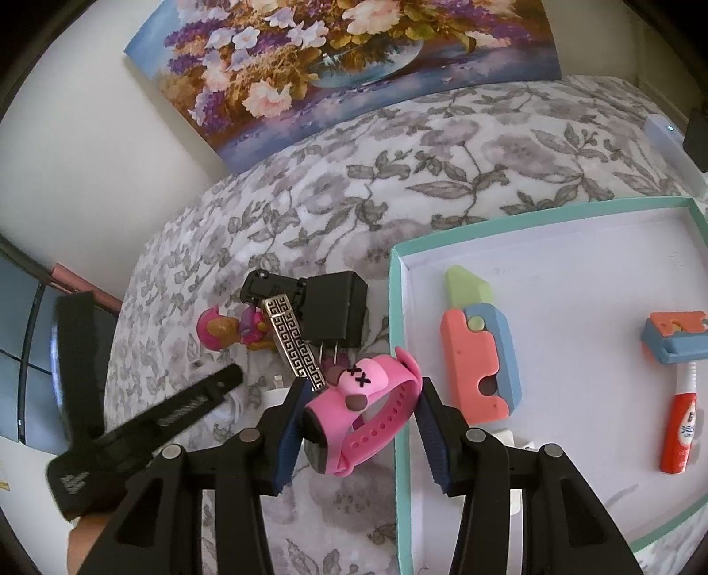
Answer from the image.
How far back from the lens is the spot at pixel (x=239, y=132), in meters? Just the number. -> 0.351
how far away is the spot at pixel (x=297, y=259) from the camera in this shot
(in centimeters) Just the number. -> 26.1
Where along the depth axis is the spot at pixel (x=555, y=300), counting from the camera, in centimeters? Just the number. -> 14.3
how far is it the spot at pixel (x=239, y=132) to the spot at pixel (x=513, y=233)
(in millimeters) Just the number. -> 437
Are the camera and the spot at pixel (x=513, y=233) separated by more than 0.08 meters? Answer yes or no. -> yes
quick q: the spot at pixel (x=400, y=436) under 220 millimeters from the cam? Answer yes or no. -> yes
